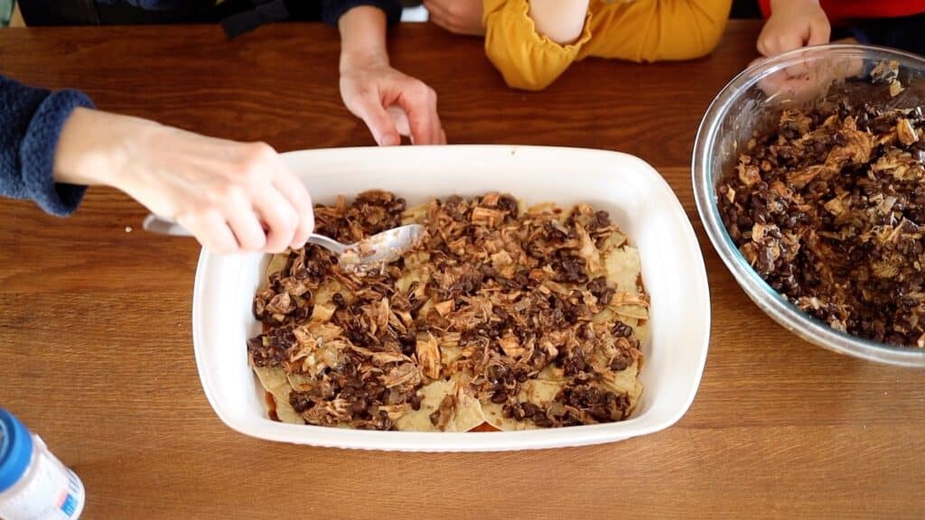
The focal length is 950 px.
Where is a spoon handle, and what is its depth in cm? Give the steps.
Pixel: (181, 230)
Edge pixels: (142, 223), (345, 247)
Apparent span = √((345 − 142)² + (247 − 223)²) = 204 px
Physical span ≈ 12.7 cm
Depth = focal length × physical span ÷ apparent span = 950 × 12.7 ÷ 204 = 59.1 cm
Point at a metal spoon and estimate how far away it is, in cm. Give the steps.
Pixel: (344, 253)
Edge pixels: (142, 225), (416, 245)
Apparent span = √((416 − 142)² + (245 − 225)²) = 275 px
Physical span ≈ 21.3 cm
Depth = focal length × physical span ÷ apparent span = 950 × 21.3 ÷ 275 = 73.6 cm
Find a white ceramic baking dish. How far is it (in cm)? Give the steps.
Pixel: (477, 176)
Edge pixels: (192, 312), (699, 257)
Apparent span = √((699 − 192)² + (312 − 257)²) = 510 px
Physical span ≈ 37.9 cm
Depth = focal length × physical span ÷ apparent span = 950 × 37.9 ÷ 510 = 70.6 cm
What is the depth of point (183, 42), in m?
0.832
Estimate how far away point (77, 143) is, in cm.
58.1
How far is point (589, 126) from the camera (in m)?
0.795
